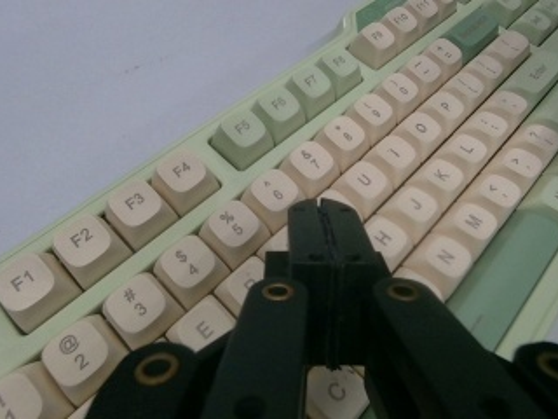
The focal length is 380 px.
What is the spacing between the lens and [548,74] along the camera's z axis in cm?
17.7

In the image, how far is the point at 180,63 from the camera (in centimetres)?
22.1

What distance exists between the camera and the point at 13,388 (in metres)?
0.10

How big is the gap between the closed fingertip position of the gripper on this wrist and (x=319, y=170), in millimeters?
33

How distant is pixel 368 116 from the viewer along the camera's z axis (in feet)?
0.50

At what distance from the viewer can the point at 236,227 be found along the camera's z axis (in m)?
0.12

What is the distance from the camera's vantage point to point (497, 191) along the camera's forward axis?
0.462 ft

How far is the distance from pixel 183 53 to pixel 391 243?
17.2 centimetres

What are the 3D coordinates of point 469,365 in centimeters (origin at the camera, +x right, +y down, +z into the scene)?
(2.6, 2.1, 5.1)

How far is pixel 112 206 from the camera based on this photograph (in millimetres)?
121

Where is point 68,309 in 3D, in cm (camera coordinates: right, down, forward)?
(-6.3, 3.0, 11.3)

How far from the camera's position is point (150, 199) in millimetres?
124

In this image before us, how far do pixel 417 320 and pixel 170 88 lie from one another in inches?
7.47

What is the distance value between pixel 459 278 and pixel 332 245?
0.213ft

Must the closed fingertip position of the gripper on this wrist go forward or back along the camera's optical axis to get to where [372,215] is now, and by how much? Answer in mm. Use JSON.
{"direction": "forward", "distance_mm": 25}

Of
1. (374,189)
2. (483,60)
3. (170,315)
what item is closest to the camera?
(170,315)

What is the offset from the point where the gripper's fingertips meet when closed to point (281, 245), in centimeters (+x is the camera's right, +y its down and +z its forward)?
(-0.9, 0.4, 1.2)

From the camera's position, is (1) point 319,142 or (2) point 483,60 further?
(2) point 483,60

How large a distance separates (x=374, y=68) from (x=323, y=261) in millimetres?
133

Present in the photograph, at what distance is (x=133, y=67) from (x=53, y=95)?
0.05 meters

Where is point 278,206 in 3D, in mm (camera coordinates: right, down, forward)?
(0, -1, 130)

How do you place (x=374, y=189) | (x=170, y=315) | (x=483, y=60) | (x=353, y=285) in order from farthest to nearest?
1. (x=483, y=60)
2. (x=374, y=189)
3. (x=170, y=315)
4. (x=353, y=285)

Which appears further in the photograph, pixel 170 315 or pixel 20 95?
pixel 20 95

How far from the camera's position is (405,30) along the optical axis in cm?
18.1

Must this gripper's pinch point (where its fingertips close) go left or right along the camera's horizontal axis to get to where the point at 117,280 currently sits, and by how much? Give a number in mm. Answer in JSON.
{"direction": "left", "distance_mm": 60}

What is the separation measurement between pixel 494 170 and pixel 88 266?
15.0 centimetres
